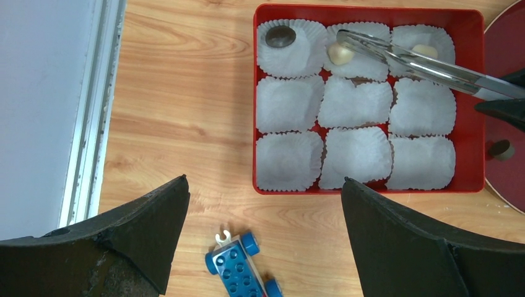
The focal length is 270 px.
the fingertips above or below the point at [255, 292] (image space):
Above.
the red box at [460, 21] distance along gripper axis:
22.8 centimeters.
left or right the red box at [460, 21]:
Right.
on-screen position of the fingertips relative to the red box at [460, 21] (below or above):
Below.
